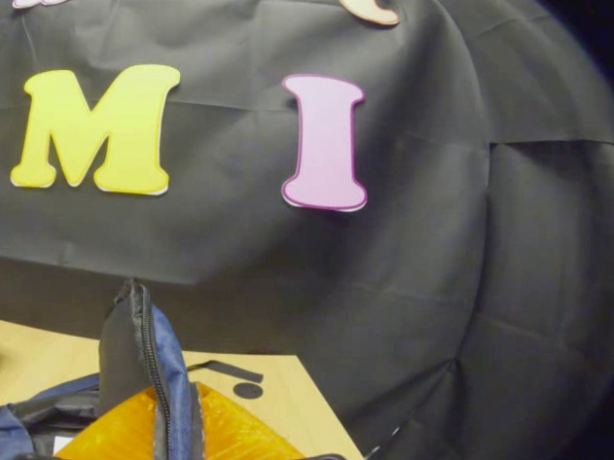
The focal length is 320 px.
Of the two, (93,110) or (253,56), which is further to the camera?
(253,56)

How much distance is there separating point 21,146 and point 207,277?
521mm

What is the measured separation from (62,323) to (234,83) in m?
0.684

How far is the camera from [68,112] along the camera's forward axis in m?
0.488

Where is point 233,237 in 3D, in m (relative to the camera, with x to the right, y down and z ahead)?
(-0.136, 0.015, 0.584)

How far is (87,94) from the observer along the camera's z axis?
499mm

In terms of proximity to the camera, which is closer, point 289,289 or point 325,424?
point 325,424

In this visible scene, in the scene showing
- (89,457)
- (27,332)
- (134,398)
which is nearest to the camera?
(89,457)

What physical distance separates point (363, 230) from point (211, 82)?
0.444 metres

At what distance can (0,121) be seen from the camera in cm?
43.4

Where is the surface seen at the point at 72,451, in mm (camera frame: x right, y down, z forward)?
(-60, 74, 52)

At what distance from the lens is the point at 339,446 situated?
1.339 ft

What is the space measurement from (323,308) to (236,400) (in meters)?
0.277

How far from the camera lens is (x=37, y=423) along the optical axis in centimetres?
20.8

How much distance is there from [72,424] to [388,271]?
0.648 meters

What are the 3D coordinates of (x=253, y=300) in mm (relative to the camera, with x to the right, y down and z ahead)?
(-103, 160, 622)

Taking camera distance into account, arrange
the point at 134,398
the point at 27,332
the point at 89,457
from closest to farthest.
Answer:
the point at 89,457, the point at 134,398, the point at 27,332

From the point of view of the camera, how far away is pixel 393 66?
0.635 meters

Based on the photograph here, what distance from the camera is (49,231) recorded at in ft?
1.579

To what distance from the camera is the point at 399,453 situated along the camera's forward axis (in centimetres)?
74.9

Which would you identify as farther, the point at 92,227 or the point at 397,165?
the point at 397,165

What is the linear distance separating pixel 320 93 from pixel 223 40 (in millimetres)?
246

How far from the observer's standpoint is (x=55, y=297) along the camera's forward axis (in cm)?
48.8
